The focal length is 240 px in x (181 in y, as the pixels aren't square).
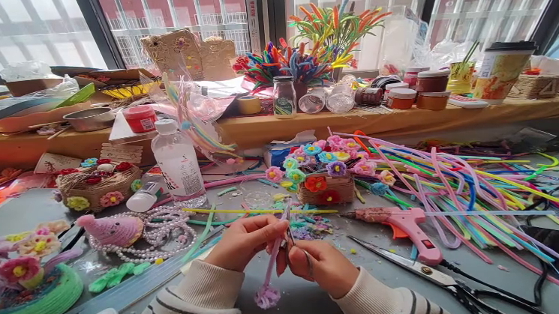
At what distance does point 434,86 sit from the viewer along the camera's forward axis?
562 mm

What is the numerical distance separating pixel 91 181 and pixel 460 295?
570 millimetres

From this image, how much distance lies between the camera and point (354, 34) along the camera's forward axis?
86.5cm

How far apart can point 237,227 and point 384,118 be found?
46.7 centimetres

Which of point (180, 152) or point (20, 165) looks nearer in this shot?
point (180, 152)

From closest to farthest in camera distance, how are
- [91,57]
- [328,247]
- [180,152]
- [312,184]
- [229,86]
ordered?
[328,247] → [180,152] → [312,184] → [229,86] → [91,57]

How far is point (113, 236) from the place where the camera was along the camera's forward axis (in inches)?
13.44

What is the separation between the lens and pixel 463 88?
71.4 cm

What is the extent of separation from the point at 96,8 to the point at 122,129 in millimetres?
848

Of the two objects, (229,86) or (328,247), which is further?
(229,86)

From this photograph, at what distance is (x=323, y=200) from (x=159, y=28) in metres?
1.137

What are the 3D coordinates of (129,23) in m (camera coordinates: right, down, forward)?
(-0.631, -0.752, 0.914)

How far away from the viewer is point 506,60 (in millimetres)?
541

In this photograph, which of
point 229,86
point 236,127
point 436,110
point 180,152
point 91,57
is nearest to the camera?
point 180,152

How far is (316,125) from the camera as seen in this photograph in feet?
1.825

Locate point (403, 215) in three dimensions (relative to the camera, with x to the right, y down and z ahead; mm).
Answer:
(194, 120, 392)

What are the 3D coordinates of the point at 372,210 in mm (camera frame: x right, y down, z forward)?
(152, 115, 408)

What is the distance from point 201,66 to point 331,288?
1.112 m

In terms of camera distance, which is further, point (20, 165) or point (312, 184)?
point (20, 165)

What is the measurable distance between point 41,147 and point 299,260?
0.679 meters

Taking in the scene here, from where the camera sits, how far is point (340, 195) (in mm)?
441

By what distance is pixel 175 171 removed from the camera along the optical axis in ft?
1.269

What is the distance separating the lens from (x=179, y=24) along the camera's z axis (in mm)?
943
